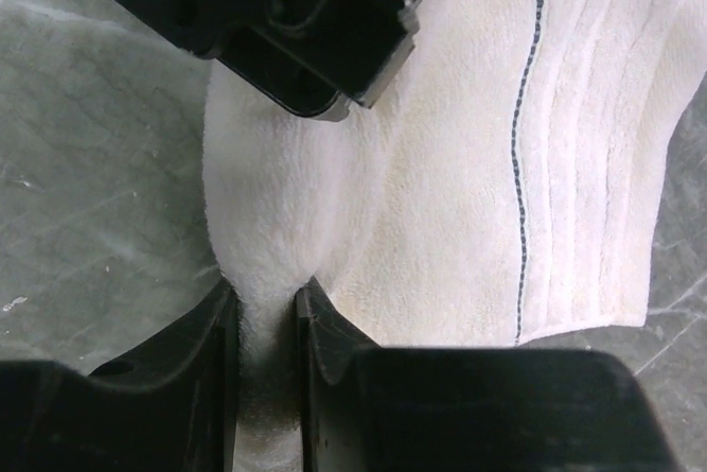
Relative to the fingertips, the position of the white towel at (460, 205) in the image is higher.
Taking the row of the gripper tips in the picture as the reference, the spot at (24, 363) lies below it.
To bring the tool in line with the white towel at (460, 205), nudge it right.
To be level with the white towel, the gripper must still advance 0.037 metres.
